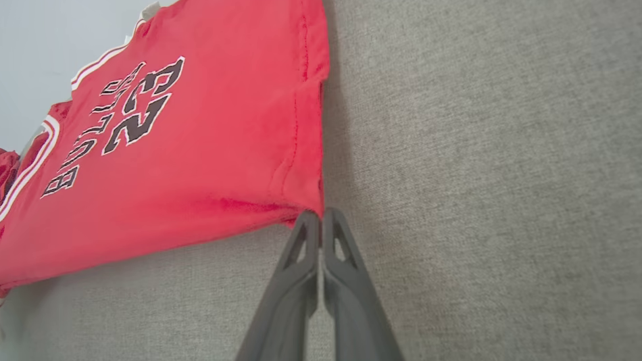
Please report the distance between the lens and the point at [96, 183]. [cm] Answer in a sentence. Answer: Relative to the camera, the point at [96, 183] sits at a depth of 25.6 cm.
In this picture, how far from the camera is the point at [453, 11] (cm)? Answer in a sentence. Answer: The depth of the point at [453, 11] is 16.5 cm.
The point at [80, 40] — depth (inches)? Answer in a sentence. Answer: The distance between the lens and the point at [80, 40] is 27.0 in.
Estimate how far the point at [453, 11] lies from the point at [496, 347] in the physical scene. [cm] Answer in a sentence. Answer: The vector from the point at [496, 347] to the point at [453, 11] has a length of 15.0 cm.
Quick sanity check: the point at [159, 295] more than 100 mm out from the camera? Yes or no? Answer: Yes.
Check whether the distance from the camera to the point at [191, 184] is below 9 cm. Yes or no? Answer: No.
